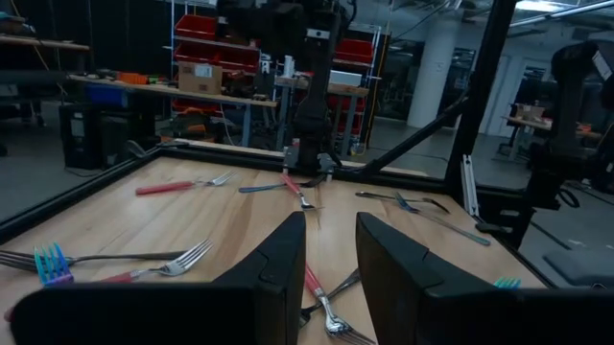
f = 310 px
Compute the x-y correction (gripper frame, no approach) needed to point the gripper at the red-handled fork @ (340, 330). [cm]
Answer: It's 2.1 centimeters right and 20.2 centimeters down.
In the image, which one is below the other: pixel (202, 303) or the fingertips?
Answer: Pixel (202, 303) appears below the fingertips in the image.
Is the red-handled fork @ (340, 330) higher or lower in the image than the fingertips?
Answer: The red-handled fork @ (340, 330) is lower in the image.
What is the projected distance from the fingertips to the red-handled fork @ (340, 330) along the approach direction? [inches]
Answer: Approximately 5.8 inches.
